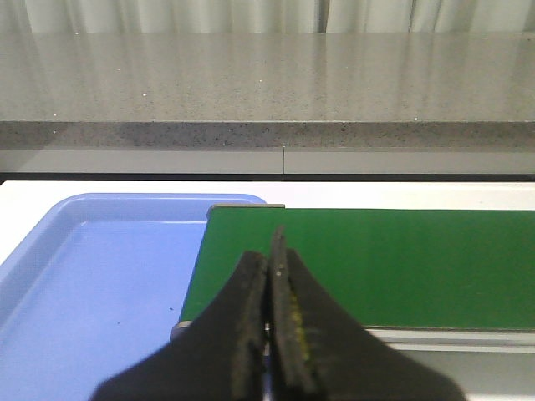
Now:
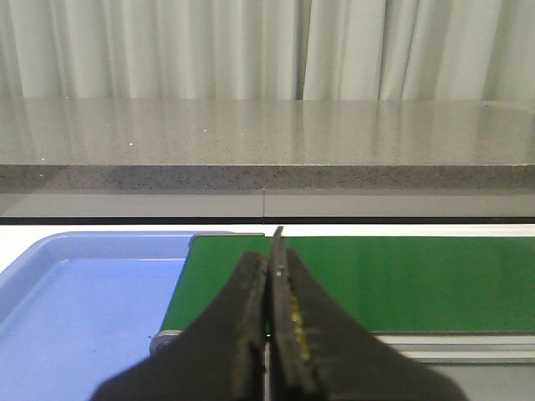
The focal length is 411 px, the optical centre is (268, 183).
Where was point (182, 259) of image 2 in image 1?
[203, 224]
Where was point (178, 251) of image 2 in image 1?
[199, 214]
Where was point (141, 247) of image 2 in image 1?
[160, 210]
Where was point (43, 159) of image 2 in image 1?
[55, 114]
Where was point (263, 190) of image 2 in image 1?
[283, 148]
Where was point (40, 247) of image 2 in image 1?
[59, 211]
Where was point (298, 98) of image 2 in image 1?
[320, 30]
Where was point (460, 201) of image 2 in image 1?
[493, 160]
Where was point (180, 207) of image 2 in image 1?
[197, 164]
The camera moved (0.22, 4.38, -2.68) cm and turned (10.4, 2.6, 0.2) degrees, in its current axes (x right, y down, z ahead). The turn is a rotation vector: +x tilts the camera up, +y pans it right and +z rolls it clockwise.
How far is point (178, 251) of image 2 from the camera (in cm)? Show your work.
Match in image 1: (199, 214)
Lens distortion: small
Corrected for the turn = (199, 214) rotated by (-10.4, -2.6, -0.2) degrees = (177, 292)
Disparity in y = 292 - 251 = 41 px
Pixels from centre = 292 - 183 = 109 px
Depth = (focal length * move down - pixels from centre * move ahead) / disparity = (411 * 4.38 - 109 * (-2.68)) / 41 = (1800.18 - (-292.12)) / 41 = 2092.3 / 41 = 51.0 cm
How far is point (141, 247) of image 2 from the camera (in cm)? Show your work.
Match in image 1: (160, 210)
Lens distortion: small
Corrected for the turn = (160, 210) rotated by (-10.4, -2.6, -0.2) degrees = (136, 288)
Disparity in y = 288 - 247 = 41 px
Pixels from centre = 288 - 183 = 105 px
Depth = (focal length * move down - pixels from centre * move ahead) / disparity = (411 * 4.38 - 105 * (-2.68)) / 41 = (1800.18 - (-281.4)) / 41 = 2081.58 / 41 = 50.8 cm
